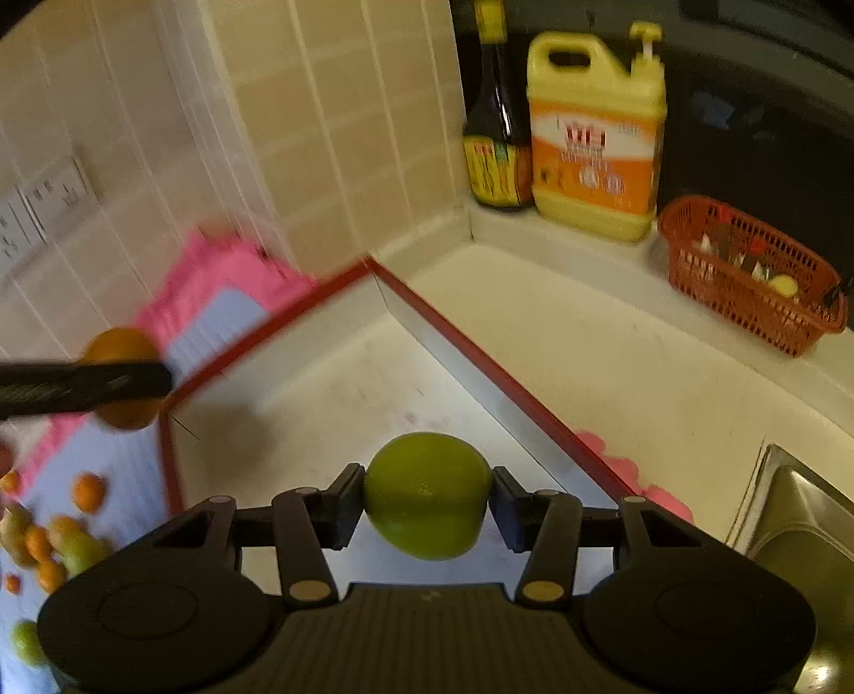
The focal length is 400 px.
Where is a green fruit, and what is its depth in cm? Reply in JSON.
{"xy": [427, 494], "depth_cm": 11.7}
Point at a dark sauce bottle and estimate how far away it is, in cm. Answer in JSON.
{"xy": [497, 123], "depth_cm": 37.5}
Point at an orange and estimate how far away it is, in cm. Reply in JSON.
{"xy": [120, 347], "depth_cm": 15.9}
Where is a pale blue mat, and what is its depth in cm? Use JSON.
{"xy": [128, 470], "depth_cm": 30.9}
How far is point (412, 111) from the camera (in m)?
0.36
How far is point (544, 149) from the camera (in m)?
0.36
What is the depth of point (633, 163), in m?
0.31
